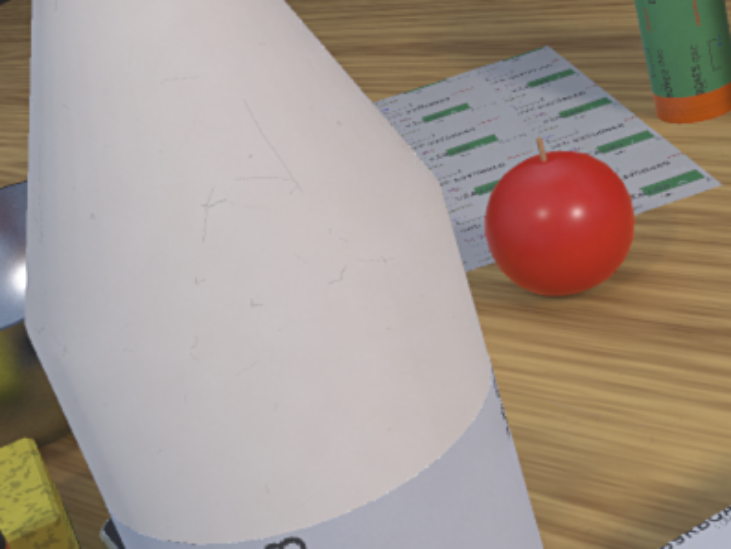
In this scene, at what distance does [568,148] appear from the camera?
2.458 feet

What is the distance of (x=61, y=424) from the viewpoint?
1.905 feet

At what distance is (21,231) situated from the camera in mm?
707

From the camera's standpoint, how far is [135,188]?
0.210m

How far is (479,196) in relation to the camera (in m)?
0.724

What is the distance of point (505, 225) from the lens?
0.574 m

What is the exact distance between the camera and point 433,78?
0.930m
